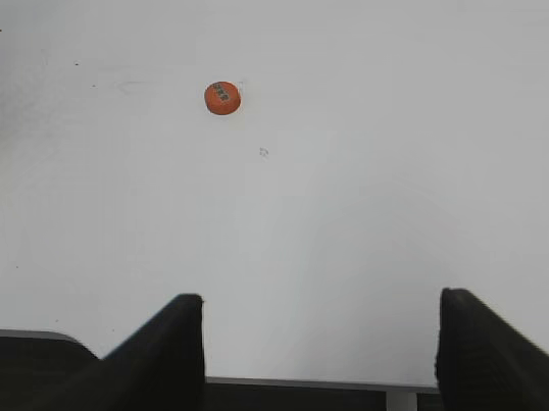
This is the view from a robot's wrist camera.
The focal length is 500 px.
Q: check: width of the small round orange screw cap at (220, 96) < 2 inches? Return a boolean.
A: True
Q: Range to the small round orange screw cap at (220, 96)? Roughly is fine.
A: Roughly 43 centimeters.
